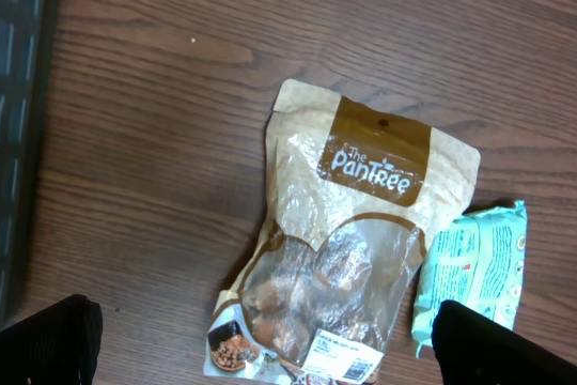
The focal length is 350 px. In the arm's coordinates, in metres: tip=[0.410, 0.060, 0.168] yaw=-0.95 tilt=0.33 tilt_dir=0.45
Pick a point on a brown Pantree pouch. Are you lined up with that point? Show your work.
Brown Pantree pouch: pixel (372, 174)
Where the gripper would land: (248, 207)
Error right in the picture ~ 0.083 m
Error up in the picture ~ 0.028 m
Picture right, in the arm's axes = (cos(yaw), sin(yaw)) = (cos(-0.95), sin(-0.95)) = (0.582, -0.813)
Picture up, in the arm's axes = (-sin(yaw), cos(yaw)) = (0.813, 0.582)
Move = error right * picture right + error up * picture up = 0.083 * (0.582, -0.813) + 0.028 * (0.813, 0.582) = (0.071, -0.051) m
Target = tip + move = (0.410, 0.060) + (0.071, -0.051) = (0.481, 0.009) m
Distance to move = sqrt(0.071**2 + (-0.051)**2) = 0.087 m
Lined up (within 0.02 m)? 0.087 >= 0.02, so no
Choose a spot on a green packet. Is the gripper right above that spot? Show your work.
Green packet: pixel (471, 271)
Where the gripper would land: (248, 207)
Error right in the picture ~ 0.166 m
Error up in the picture ~ -0.043 m
Picture right, in the arm's axes = (cos(yaw), sin(yaw)) = (cos(-0.95), sin(-0.95)) = (0.582, -0.813)
Picture up, in the arm's axes = (-sin(yaw), cos(yaw)) = (0.813, 0.582)
Move = error right * picture right + error up * picture up = 0.166 * (0.582, -0.813) + (-0.043) * (0.813, 0.582) = (0.062, -0.160) m
Target = tip + move = (0.410, 0.060) + (0.062, -0.160) = (0.472, -0.100) m
Distance to move = sqrt(0.062**2 + (-0.160)**2) = 0.172 m
Lined up (within 0.02 m)? 0.172 >= 0.02, so no
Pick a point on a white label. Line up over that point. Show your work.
White label: pixel (341, 359)
Where the gripper would land: (248, 207)
Error right in the picture ~ 0.067 m
Error up in the picture ~ -0.106 m
Picture right, in the arm's axes = (cos(yaw), sin(yaw)) = (cos(-0.95), sin(-0.95)) = (0.582, -0.813)
Picture up, in the arm's axes = (-sin(yaw), cos(yaw)) = (0.813, 0.582)
Move = error right * picture right + error up * picture up = 0.067 * (0.582, -0.813) + (-0.106) * (0.813, 0.582) = (-0.047, -0.116) m
Target = tip + move = (0.410, 0.060) + (-0.047, -0.116) = (0.363, -0.056) m
Distance to move = sqrt((-0.047)**2 + (-0.116)**2) = 0.125 m
Lined up before the move (within 0.02 m)? 0.125 >= 0.02, so no
